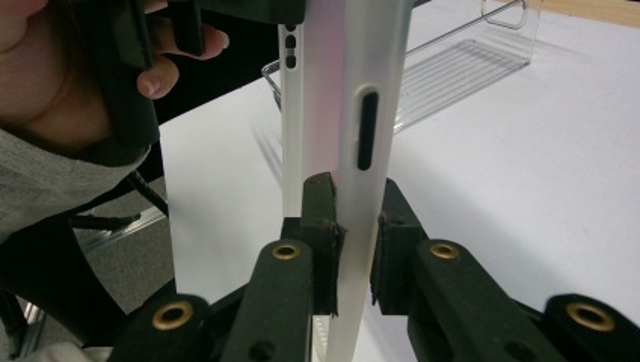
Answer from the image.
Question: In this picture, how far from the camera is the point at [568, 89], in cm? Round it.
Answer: Around 29cm.

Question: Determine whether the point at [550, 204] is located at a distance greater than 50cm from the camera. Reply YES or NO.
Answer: NO

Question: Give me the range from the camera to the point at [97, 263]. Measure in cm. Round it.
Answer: The point at [97, 263] sits about 126cm away.

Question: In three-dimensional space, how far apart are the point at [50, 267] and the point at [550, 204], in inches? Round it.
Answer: Approximately 19in.

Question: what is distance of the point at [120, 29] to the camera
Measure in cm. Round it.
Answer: Roughly 17cm.

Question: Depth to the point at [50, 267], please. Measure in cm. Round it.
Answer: Roughly 36cm from the viewpoint.

